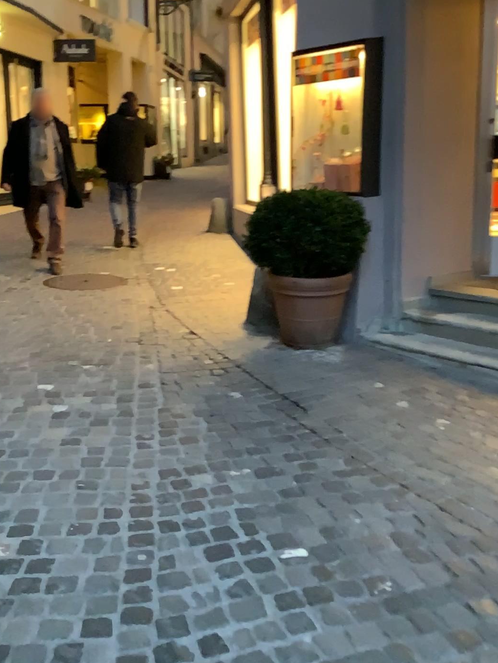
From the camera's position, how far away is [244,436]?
3.41m

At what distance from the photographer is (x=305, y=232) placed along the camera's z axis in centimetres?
446

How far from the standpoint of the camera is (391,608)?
217 centimetres

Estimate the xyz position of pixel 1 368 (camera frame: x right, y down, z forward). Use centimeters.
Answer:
(-137, 20, 427)

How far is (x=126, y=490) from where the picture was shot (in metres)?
2.88

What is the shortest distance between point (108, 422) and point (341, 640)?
1.79 metres

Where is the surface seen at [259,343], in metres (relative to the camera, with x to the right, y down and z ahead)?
(0.06, 0.08, 4.85)

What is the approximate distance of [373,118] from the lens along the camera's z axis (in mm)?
4709

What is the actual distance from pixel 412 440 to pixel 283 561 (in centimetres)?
118

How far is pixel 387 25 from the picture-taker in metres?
4.53

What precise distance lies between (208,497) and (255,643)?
85cm

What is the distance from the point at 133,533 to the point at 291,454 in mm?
873

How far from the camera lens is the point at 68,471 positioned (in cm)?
302

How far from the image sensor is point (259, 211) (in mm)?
4635

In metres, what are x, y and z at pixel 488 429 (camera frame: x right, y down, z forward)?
(1.11, 0.45, 3.49)

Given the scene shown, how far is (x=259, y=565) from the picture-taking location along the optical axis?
2.39 metres

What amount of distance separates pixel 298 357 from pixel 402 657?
8.85 ft
